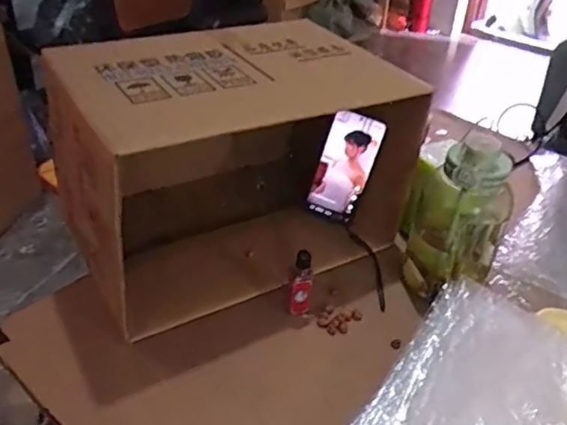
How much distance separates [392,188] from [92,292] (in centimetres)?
40.4

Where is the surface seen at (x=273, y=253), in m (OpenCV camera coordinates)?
(-0.014, 0.055, 0.756)

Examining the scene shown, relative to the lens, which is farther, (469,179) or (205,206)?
(205,206)

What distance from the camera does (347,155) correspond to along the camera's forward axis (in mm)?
773

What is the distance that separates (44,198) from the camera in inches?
93.46

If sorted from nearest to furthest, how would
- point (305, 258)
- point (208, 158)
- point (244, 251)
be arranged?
point (305, 258)
point (244, 251)
point (208, 158)

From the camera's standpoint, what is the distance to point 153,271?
2.274 ft

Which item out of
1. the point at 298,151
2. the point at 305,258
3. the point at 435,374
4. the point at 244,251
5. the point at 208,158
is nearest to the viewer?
the point at 435,374

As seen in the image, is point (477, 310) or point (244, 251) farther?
point (244, 251)

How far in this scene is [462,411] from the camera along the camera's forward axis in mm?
551

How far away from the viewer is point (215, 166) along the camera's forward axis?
2.914ft

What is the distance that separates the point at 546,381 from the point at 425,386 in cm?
12.8

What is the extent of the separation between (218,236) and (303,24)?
1.191 feet

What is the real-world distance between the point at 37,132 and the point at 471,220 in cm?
183.0

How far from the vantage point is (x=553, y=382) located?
1.899 ft

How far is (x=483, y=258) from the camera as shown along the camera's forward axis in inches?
28.26

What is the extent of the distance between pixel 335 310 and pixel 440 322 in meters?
0.129

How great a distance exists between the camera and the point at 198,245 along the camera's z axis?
0.738 meters

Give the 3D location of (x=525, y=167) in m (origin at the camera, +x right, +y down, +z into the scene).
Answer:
(0.437, -0.082, 1.017)

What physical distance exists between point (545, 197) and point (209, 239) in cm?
57.8

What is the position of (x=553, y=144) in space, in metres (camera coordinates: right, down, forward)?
(0.623, -0.158, 1.297)

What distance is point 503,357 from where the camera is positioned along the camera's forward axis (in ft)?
1.947

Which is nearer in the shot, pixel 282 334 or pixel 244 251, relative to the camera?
pixel 282 334
